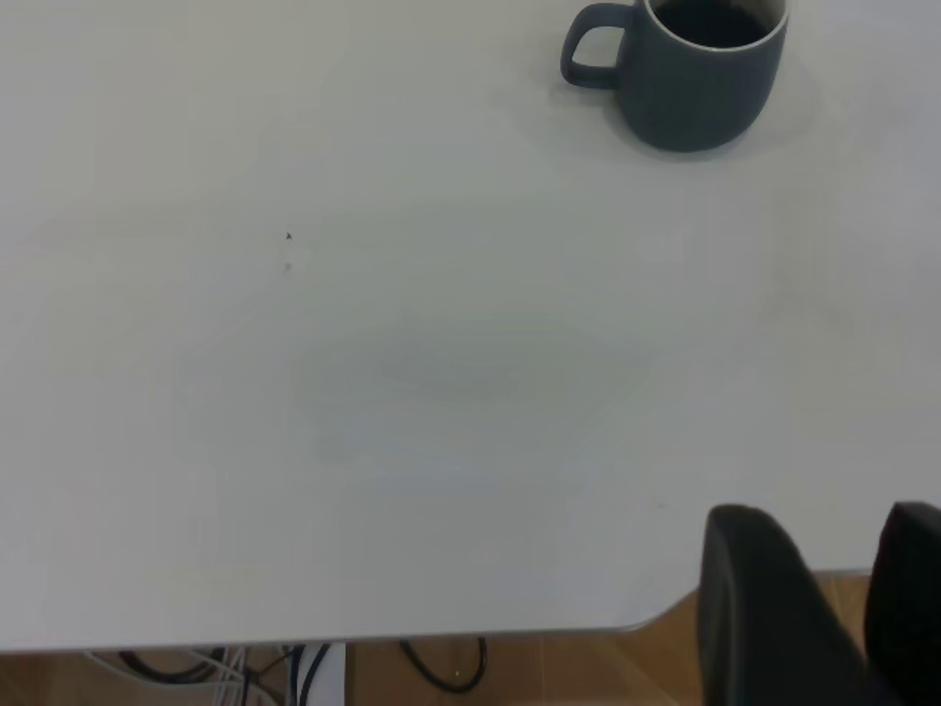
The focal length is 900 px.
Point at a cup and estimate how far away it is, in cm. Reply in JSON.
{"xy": [691, 80], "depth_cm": 51.2}
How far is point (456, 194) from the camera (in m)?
0.562
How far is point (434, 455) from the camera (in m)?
0.493
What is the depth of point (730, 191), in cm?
56.1
